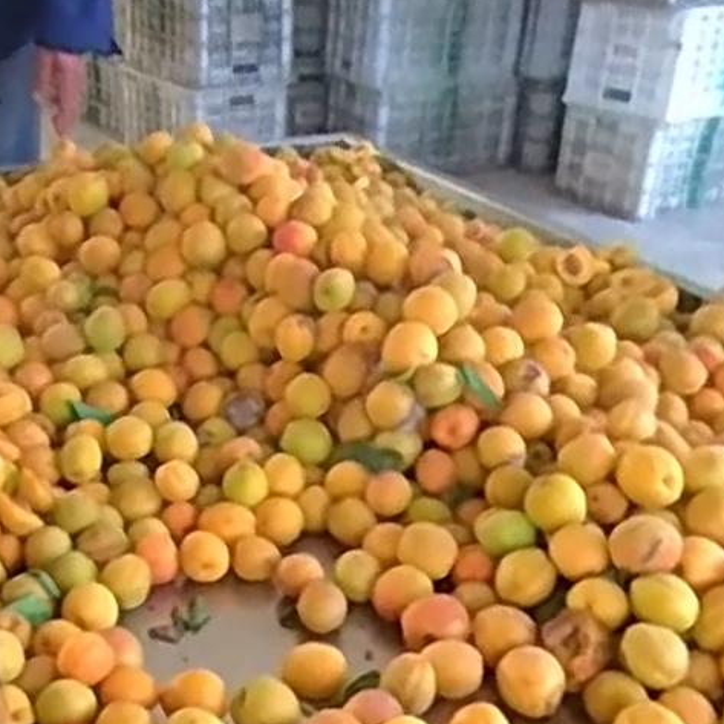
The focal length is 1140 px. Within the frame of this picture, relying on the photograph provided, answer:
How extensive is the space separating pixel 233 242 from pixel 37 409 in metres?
0.280

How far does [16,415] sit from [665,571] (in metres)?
0.542

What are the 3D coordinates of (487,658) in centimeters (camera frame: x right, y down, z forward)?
(8.4, 20.3, 78.7)

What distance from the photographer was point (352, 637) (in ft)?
2.732

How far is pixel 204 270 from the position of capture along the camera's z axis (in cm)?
117.0

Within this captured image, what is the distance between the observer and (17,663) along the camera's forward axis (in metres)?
0.700

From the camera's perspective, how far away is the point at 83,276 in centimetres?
118.3

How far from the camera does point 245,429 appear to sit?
102.5 cm

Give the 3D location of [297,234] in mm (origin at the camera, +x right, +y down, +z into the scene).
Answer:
(-66, -121, 1133)

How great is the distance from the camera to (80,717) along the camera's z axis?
0.676m

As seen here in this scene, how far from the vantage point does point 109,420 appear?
994mm

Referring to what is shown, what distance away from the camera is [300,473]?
0.963 m

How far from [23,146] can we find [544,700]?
4.888 feet

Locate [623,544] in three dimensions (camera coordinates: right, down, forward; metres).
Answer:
(0.175, 0.127, 0.813)

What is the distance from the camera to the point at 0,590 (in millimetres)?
777

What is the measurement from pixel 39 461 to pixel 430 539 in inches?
13.40

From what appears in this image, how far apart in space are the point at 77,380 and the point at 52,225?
0.862 feet
